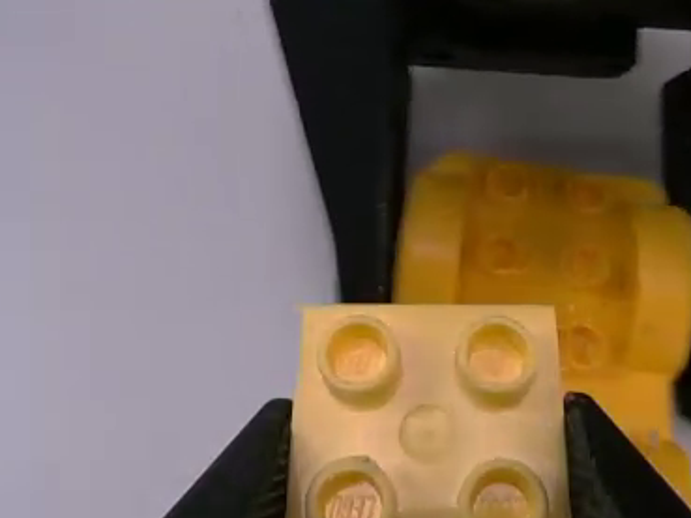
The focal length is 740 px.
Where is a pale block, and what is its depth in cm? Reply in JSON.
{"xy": [426, 498], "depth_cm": 8.1}
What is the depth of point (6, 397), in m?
0.152
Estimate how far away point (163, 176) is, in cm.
18.1
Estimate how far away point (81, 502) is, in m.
0.142
